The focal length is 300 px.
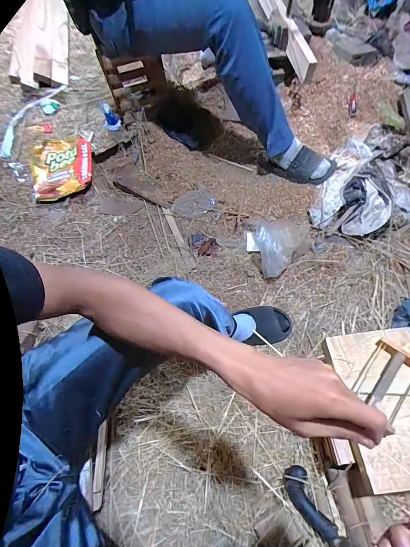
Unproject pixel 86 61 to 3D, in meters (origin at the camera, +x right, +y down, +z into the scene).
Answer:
(-0.518, -0.926, 1.287)

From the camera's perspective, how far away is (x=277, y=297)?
89.6 centimetres

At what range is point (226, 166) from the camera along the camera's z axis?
1.132 metres

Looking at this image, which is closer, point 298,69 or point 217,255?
point 217,255

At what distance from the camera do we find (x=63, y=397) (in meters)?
0.434

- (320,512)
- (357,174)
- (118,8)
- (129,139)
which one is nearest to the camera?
(320,512)

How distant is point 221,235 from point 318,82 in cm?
68.8

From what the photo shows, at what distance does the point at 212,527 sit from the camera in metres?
0.654

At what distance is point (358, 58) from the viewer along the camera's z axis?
1.263 metres

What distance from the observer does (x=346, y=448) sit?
1.932 ft

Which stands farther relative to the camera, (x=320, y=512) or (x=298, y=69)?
(x=298, y=69)

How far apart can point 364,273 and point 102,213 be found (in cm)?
87.0

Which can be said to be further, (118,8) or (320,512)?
(118,8)

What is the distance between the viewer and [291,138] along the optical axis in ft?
3.348

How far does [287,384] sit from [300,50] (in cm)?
121.4

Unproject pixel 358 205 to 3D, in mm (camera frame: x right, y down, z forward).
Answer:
(485, -214, 929)

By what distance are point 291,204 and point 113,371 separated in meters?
0.813

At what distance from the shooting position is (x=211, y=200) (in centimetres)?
101.0

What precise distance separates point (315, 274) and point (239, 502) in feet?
2.051

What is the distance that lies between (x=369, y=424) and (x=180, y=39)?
0.995m

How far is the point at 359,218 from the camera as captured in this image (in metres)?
0.945

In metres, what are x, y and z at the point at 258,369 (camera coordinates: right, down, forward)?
(0.053, 0.096, 0.293)

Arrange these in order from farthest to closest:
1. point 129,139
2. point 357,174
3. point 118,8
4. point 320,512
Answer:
1. point 129,139
2. point 357,174
3. point 118,8
4. point 320,512
